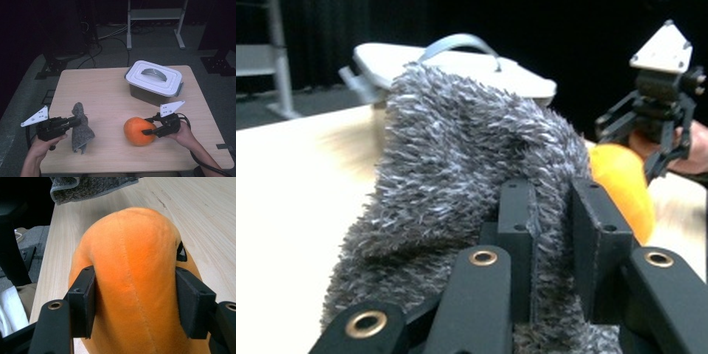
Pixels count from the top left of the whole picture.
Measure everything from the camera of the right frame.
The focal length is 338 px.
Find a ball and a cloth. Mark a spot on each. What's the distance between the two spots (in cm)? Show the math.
Ball: at (621, 188), depth ~ 28.2 cm
Cloth: at (455, 182), depth ~ 10.2 cm
Difference across the image ~ 10.4 cm
Depth difference = 28.2 - 10.2 = 18.0 cm
Straight-line distance = sqrt(difference across the image**2 + depth difference**2) = sqrt(10.4**2 + 18.0**2) = 20.8 cm
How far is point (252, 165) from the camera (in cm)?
39.0
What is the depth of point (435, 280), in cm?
10.2
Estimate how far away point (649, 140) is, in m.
0.41
